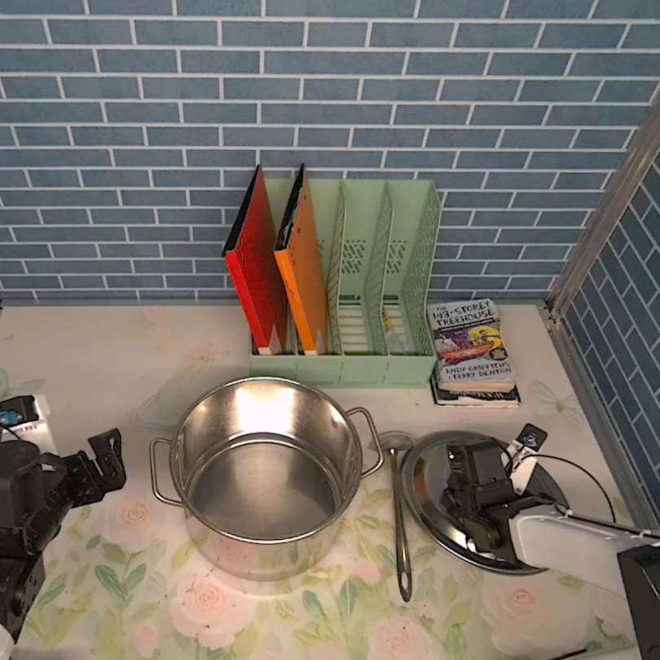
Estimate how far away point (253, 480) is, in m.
0.986
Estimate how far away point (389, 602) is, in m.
0.854
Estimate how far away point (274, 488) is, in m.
0.999
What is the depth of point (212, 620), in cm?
84.0
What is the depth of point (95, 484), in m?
0.682
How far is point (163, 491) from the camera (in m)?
0.781
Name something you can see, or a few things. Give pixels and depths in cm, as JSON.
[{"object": "dark book underneath", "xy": [511, 394], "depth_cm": 106.8}, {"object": "treehouse paperback book", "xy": [472, 356], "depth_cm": 108.9}, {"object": "orange file folder", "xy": [295, 248], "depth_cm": 90.5}, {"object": "red file folder", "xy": [250, 251], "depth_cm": 90.2}]
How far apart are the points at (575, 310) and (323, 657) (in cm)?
87.2
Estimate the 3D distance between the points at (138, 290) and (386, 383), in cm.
54.4
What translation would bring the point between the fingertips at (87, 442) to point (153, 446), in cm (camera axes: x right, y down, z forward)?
7.9, 1.2, 3.9
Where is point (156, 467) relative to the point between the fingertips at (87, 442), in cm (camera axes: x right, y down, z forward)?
8.7, 3.6, 1.9
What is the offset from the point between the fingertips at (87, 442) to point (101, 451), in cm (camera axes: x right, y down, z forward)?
4.0, -0.1, -8.8
